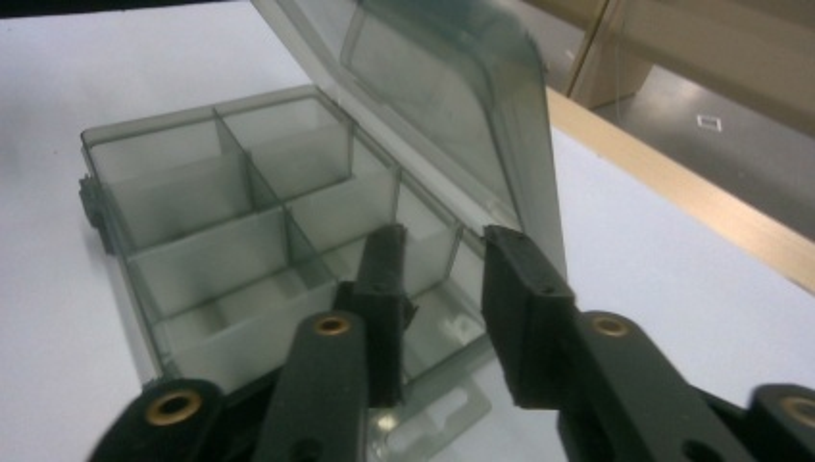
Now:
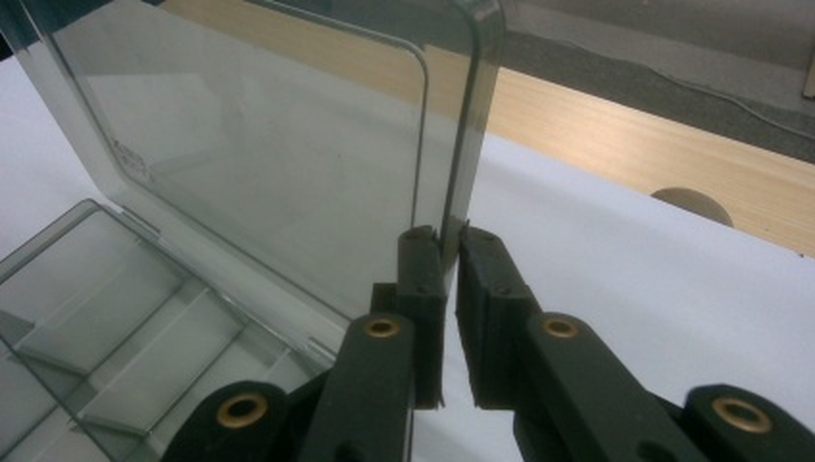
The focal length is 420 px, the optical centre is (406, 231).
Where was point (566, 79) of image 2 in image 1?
hidden
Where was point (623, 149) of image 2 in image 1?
[739, 231]
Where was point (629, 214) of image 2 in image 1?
[745, 270]
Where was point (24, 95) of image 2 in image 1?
[253, 25]
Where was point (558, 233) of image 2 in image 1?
[676, 260]
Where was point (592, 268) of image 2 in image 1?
[704, 296]
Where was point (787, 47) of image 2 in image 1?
out of view
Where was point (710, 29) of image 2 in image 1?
[802, 220]
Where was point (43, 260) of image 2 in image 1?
[265, 114]
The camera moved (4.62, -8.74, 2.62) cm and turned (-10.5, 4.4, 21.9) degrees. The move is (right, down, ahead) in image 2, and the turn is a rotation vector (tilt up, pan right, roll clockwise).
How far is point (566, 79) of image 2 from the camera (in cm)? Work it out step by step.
Match in image 1: hidden, so can't triangulate
Depth by eye ≈ 130.8 cm
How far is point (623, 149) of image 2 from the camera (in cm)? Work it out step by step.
Match in image 1: (739, 231)
Lens distortion: small
With the camera's turn undone = (739, 231) rotated by (10.5, -4.4, -21.9) degrees = (665, 39)
Shift in y = 39 - 149 = -110 px
Pixels from centre = 39 - 231 = -192 px
Depth = (focal length * move down - pixels from centre * move ahead) / shift = (420 * (-8.74) - (-192) * 2.62) / (-110) = (-3670.8 - (-503.04)) / (-110) = -3167.76 / (-110) = 28.8 cm
